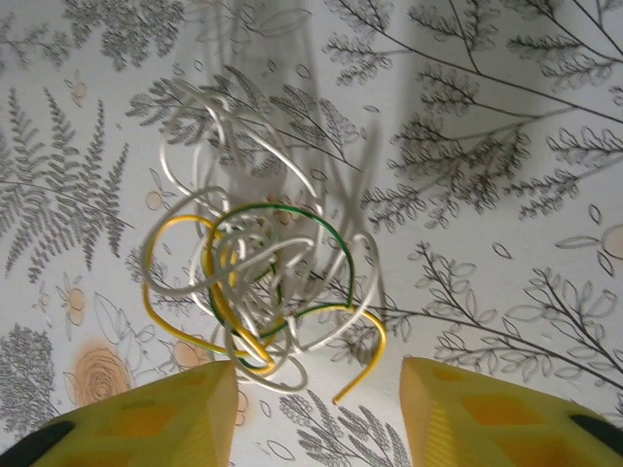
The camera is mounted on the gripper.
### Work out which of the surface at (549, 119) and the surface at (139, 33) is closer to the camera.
surface at (549, 119)

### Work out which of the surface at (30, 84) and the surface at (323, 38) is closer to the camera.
surface at (323, 38)

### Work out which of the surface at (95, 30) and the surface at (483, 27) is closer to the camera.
surface at (483, 27)

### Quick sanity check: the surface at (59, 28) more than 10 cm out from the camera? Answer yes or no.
Yes

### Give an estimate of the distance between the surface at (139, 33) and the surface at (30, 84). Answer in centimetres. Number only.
7.9

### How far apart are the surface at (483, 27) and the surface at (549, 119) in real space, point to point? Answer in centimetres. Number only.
3.3

